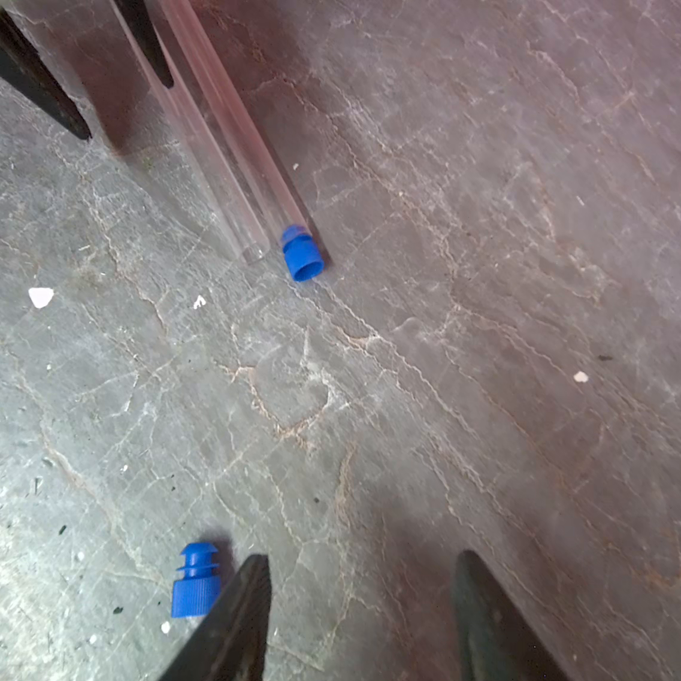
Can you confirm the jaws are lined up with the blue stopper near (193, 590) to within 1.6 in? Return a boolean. false
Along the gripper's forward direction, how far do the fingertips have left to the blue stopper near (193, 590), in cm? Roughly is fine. Approximately 2 cm.
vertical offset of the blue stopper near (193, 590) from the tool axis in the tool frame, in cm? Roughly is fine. Down 4 cm.
